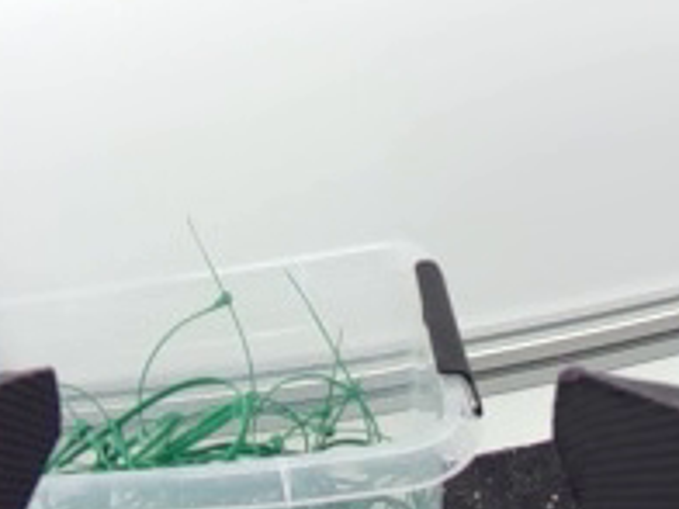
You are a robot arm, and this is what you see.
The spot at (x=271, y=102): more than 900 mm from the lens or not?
No.
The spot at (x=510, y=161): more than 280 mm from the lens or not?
Yes.
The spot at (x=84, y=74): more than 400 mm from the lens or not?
Yes.
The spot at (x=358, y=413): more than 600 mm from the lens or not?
No.
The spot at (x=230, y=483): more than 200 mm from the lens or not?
Yes.
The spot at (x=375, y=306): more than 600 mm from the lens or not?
No.
